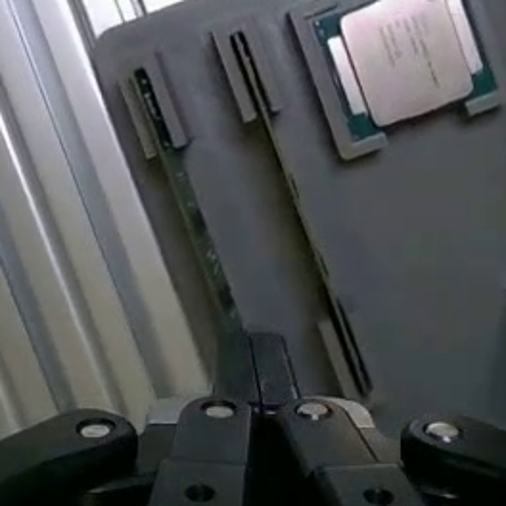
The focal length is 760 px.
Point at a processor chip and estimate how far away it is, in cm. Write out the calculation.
Position in the image: (403, 41)
Edges: (356, 74), (460, 34)
Apparent size = √((460 - 356)² + (74 - 34)²) = 111 px
Actual size ≈ 3.9 cm
Distance = focal length · actual size / apparent size = 760 · 3.9 / 111 = 26.7 cm
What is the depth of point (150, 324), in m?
0.30
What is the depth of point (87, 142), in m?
0.30
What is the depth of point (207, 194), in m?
0.29
